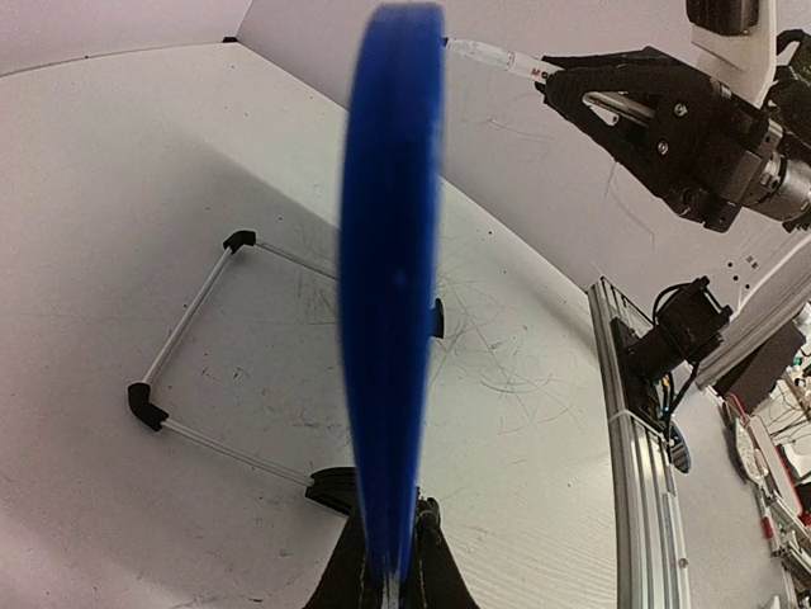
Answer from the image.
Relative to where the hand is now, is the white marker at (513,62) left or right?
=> Right for the white marker at (513,62).
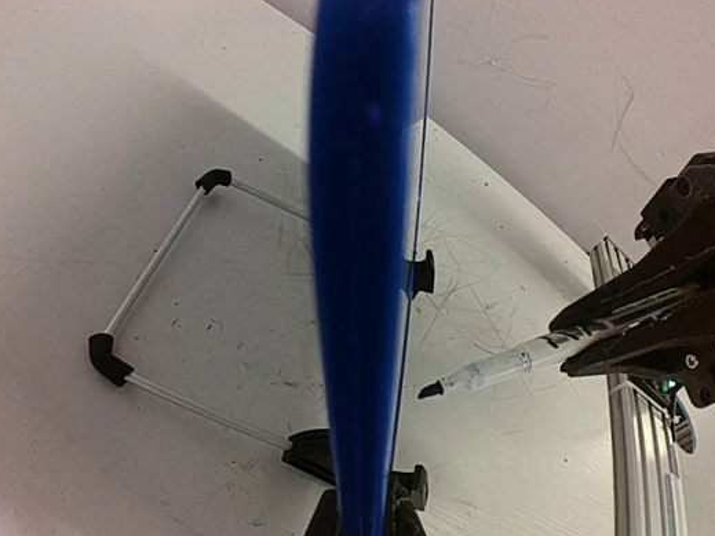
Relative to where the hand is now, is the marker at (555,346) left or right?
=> Right for the marker at (555,346).
